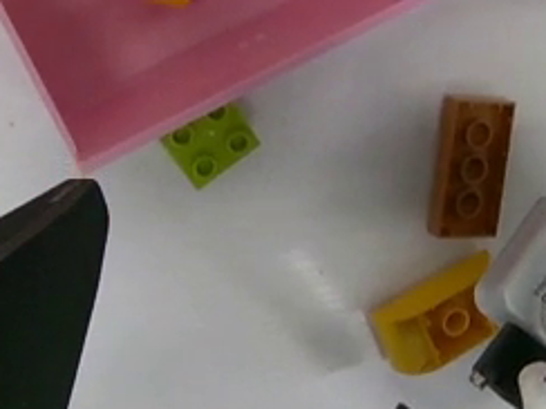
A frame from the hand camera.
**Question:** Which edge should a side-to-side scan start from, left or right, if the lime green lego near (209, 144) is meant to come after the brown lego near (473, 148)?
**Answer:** right

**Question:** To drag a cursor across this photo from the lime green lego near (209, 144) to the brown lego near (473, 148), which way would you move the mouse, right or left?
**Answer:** right

